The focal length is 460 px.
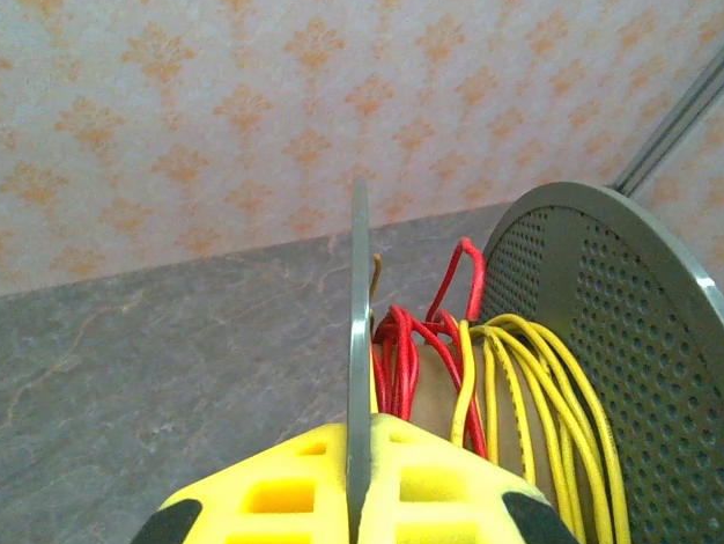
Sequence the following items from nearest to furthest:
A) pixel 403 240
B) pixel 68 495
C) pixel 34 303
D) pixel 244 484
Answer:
pixel 244 484 < pixel 68 495 < pixel 34 303 < pixel 403 240

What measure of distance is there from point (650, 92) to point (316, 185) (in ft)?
1.75

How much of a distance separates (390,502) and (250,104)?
471 millimetres

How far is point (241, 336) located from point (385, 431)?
504 millimetres

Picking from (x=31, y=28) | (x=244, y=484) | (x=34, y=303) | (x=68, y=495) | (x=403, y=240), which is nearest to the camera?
(x=244, y=484)

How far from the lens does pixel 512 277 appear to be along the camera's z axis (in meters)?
0.19

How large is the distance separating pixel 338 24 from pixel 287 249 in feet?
1.01

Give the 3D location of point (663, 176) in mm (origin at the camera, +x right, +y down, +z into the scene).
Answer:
(541, -171, 814)

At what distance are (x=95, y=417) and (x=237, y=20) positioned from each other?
1.391 feet

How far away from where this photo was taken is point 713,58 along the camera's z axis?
67.8 centimetres

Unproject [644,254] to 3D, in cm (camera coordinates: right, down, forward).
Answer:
(7.3, -0.5, 11.7)

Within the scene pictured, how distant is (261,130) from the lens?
1.634 ft

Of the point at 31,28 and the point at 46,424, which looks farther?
the point at 46,424

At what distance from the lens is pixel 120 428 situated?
0.48 meters

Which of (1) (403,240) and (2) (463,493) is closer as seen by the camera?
(2) (463,493)

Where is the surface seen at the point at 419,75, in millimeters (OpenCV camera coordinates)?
(65, -222, 515)

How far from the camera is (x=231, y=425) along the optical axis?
0.50 metres

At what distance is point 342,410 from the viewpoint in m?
0.53

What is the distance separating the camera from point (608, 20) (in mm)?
549

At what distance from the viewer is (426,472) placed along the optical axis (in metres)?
0.07

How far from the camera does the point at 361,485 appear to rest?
0.07 meters

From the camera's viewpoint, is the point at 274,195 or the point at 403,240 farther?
the point at 403,240

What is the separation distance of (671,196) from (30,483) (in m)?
1.01
